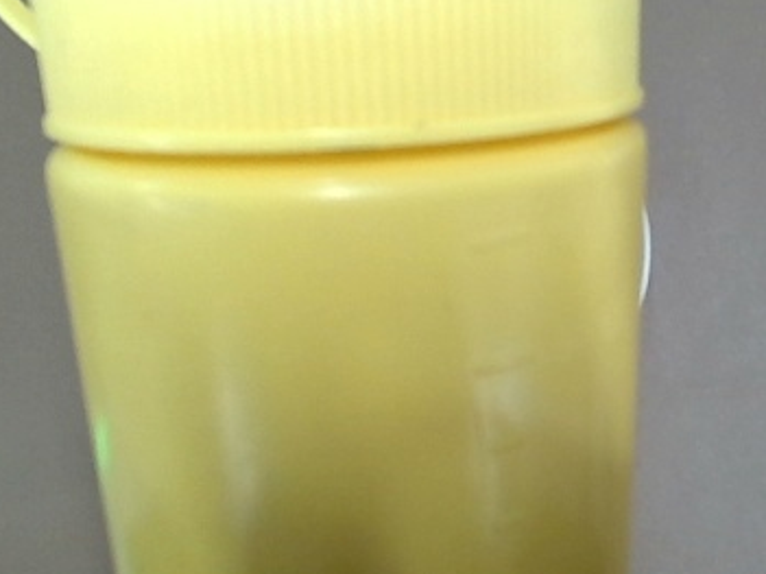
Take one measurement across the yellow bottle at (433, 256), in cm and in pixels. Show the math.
Physical span ≈ 5.6 cm
Opposite edges: (64, 268), (637, 250)
Apparent span = √((637 - 64)² + (268 - 250)²) = 573 px
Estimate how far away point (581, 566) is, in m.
0.090
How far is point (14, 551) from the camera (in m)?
0.509
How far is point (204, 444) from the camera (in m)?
0.075
